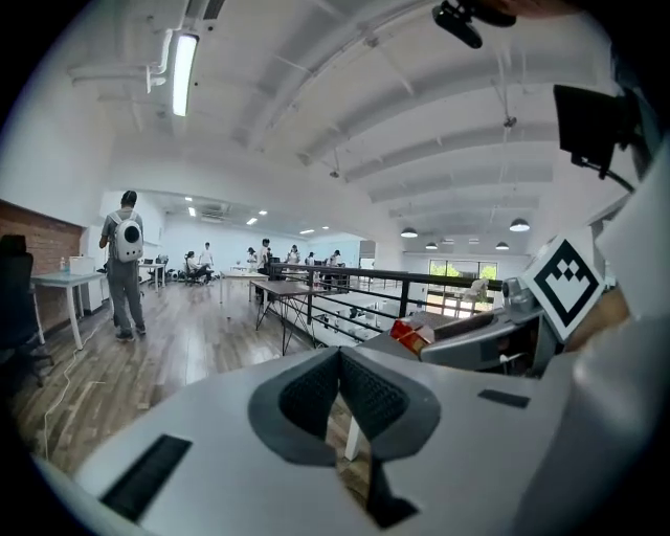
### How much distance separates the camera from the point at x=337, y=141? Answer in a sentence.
The point at x=337, y=141 sits 2.65 meters from the camera.

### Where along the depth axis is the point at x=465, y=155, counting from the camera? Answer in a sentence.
The photo places the point at x=465, y=155 at a depth of 2.46 meters.

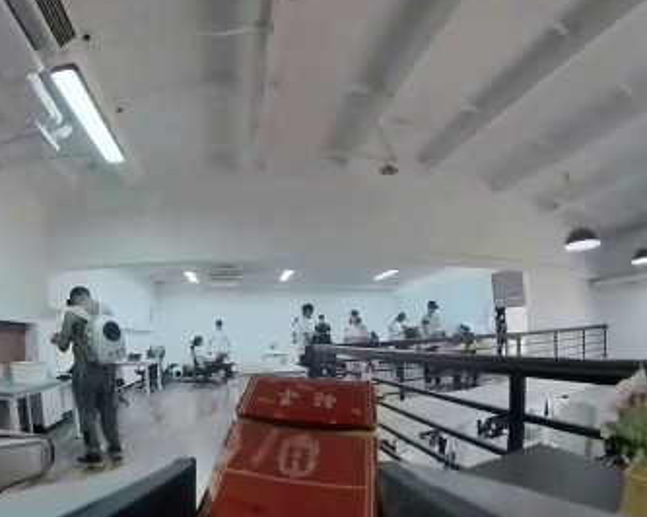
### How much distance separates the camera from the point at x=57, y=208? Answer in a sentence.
The point at x=57, y=208 sits 3.08 meters from the camera.

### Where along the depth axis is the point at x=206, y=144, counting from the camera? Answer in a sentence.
The photo places the point at x=206, y=144 at a depth of 3.35 meters.

